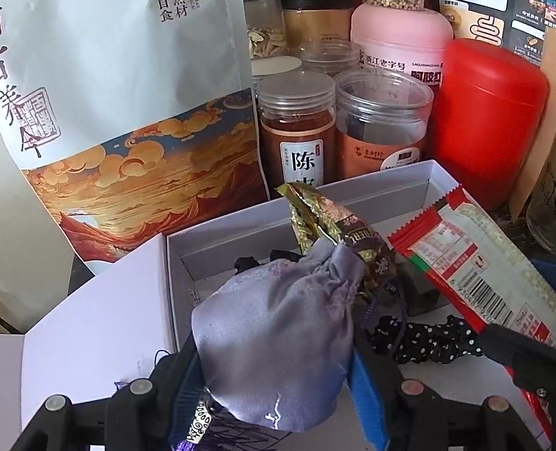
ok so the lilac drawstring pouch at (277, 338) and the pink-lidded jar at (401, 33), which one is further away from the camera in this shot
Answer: the pink-lidded jar
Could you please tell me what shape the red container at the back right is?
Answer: Roughly cylindrical
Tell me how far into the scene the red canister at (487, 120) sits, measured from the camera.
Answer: roughly 19.5 centimetres
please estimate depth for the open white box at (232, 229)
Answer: roughly 21.8 centimetres
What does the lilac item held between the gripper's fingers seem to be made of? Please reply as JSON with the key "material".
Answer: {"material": "fabric"}
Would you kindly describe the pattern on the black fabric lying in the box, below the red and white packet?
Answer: It has white polka dots on a black background.
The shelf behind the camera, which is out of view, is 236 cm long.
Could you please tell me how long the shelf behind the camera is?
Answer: 236 cm
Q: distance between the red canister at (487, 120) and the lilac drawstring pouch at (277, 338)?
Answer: roughly 23.5 centimetres
